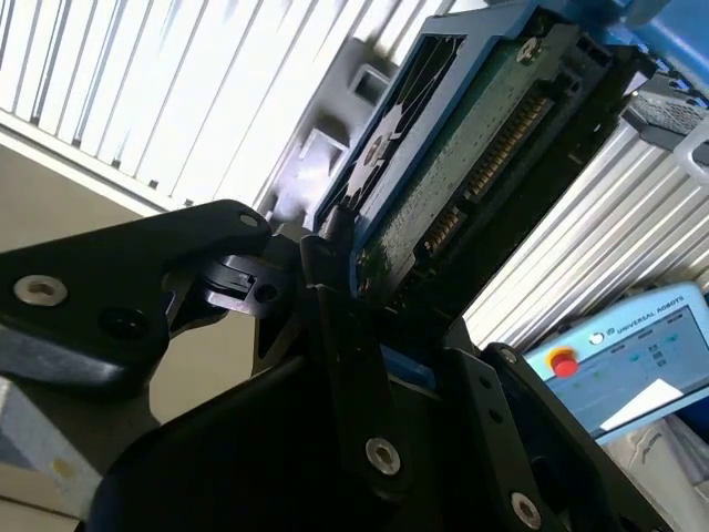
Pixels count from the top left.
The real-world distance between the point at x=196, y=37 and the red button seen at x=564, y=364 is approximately 53 centimetres.
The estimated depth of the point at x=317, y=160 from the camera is 44 centimetres.
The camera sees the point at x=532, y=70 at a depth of 9 centimetres.
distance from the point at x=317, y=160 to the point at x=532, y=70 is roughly 36 centimetres
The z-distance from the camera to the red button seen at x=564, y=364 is 52 centimetres.
